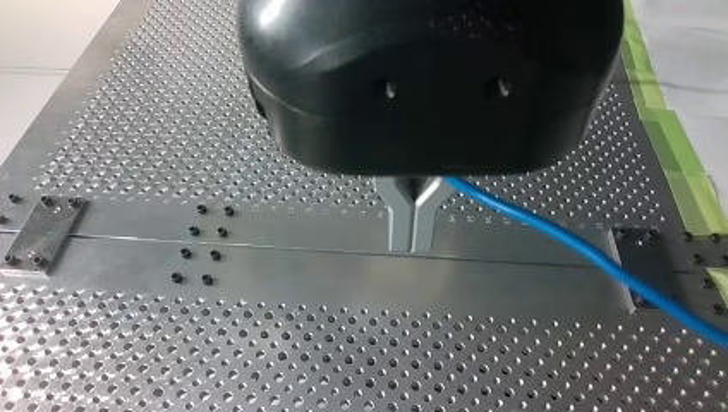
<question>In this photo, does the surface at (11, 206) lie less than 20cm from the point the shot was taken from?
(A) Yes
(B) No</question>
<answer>(B)</answer>
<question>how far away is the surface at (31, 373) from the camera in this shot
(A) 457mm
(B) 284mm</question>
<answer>(A)</answer>
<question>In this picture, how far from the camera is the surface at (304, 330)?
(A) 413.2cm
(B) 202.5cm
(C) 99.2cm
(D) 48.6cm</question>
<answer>(D)</answer>
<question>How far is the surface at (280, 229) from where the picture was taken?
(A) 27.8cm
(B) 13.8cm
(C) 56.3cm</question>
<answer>(C)</answer>
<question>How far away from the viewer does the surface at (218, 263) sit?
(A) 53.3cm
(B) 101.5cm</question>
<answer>(A)</answer>
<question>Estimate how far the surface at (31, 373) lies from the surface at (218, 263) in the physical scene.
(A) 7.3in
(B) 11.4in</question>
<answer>(A)</answer>
